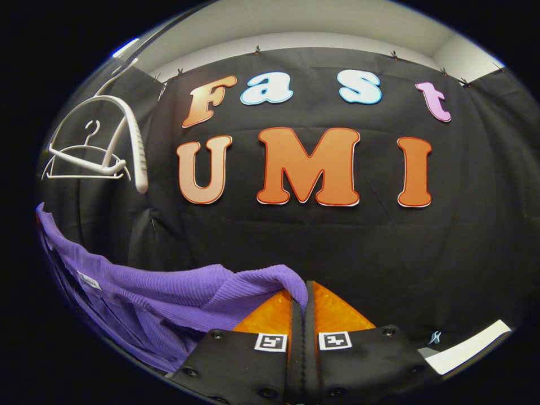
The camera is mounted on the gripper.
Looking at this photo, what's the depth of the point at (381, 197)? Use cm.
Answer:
55.5 cm or so.
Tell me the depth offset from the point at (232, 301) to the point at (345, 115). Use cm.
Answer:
Roughly 43.5 cm.
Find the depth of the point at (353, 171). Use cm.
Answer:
Maybe 57.6 cm.
